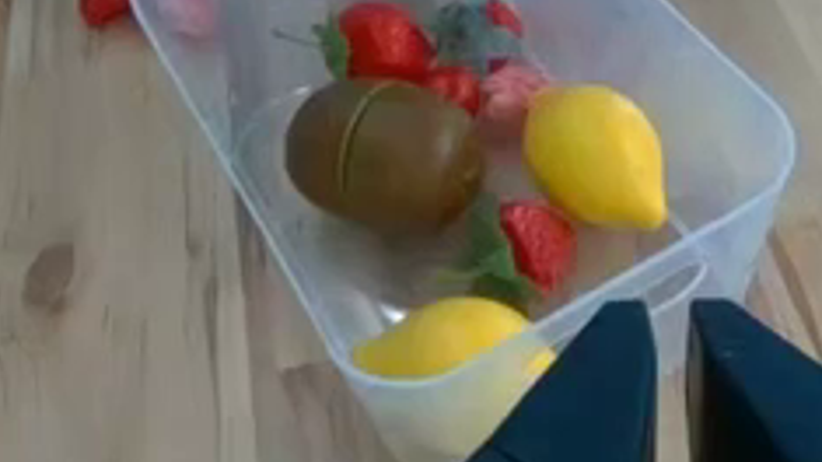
### If the brown oval toy is to end up where the yellow lemon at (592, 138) is now, must it go left or right in the camera view?
right

### Starting above the yellow lemon, does the gripper need to move right in the image to reach the brown oval toy?
no

